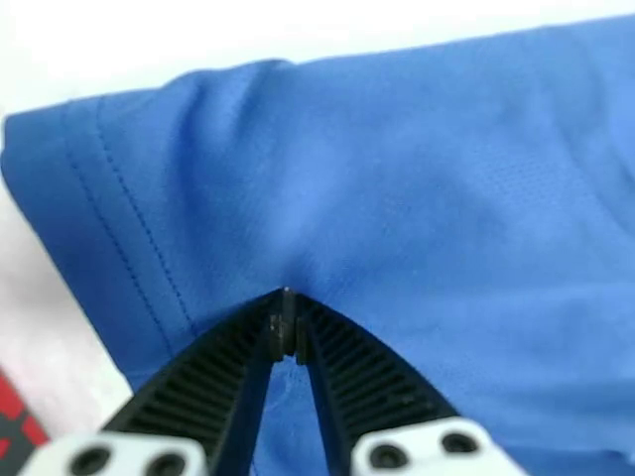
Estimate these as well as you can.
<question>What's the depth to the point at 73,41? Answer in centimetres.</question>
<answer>10.2</answer>
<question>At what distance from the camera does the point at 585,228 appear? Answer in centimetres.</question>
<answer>12.4</answer>
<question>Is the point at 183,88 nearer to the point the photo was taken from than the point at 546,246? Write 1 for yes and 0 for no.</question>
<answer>1</answer>
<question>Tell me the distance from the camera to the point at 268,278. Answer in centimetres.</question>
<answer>12.3</answer>
